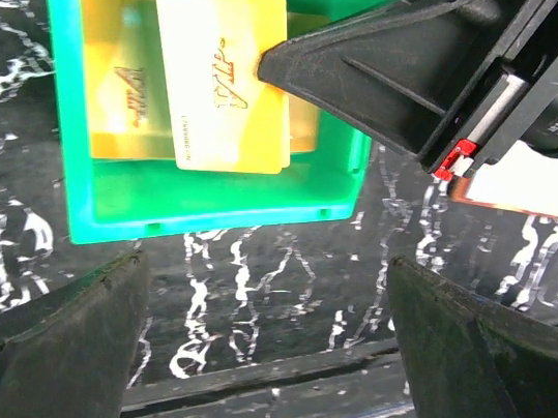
For this photo, is the pale yellow card at (221,79) or the green bin at (65,110) closer to the camera? Between the green bin at (65,110) and the pale yellow card at (221,79), the nearer to the camera turns out to be the green bin.
From point (258,27), how far is the green bin at (65,110)? The real-world distance between point (258,27) and the green bin at (65,110) is approximately 0.084 meters.
how much deeper in the frame is point (315,231) than point (258,27) Subtracting the depth of point (258,27) from that of point (315,231) gives 0.157 meters.
